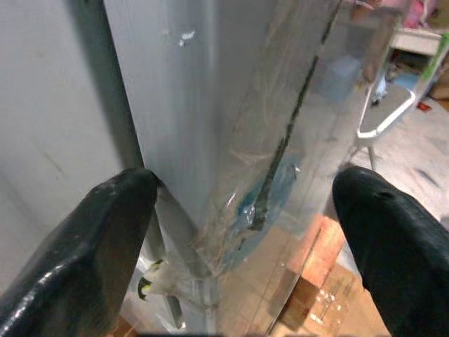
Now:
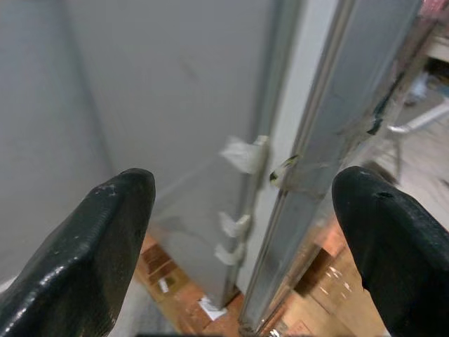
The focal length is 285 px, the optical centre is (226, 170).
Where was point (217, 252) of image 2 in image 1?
out of view
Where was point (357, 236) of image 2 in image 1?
on the gripper
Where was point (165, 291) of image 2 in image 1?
out of view
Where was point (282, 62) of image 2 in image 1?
hidden
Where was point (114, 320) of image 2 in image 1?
on the gripper
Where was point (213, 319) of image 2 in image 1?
out of view
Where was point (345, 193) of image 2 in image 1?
on the gripper
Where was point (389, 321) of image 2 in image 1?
on the gripper
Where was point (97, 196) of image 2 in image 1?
on the gripper
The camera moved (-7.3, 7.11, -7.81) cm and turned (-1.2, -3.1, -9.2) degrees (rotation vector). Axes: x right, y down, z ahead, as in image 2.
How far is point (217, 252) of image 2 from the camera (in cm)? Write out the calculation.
Match in image 1: out of view, so can't triangulate
Estimated depth ≈ 45.1 cm
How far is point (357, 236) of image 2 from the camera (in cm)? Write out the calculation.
Match in image 1: it moves with the camera, so can't triangulate
Estimated depth ≈ 8.4 cm
